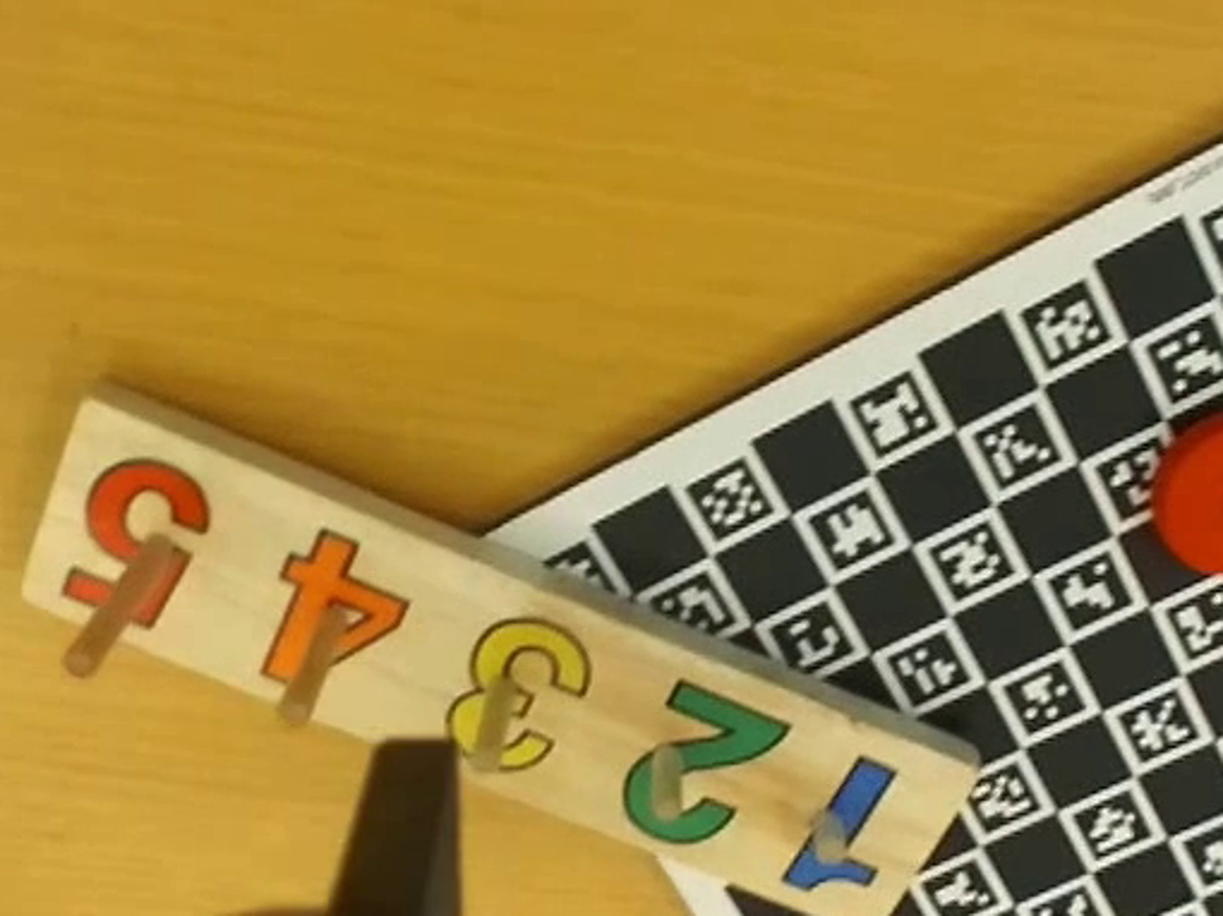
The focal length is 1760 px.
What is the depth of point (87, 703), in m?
0.421
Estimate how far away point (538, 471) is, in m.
0.392
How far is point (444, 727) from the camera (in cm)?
40.1
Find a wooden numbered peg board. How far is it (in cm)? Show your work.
Position in the image: (442, 619)
Opposite edges: (52, 486), (928, 853)
Span in pixels = √((928 − 52)² + (853 − 486)²) = 950 px
Actual span ≈ 21.4 cm
Distance = focal length × actual span ÷ span in pixels = 1760 × 21.4 ÷ 950 = 39.6 cm
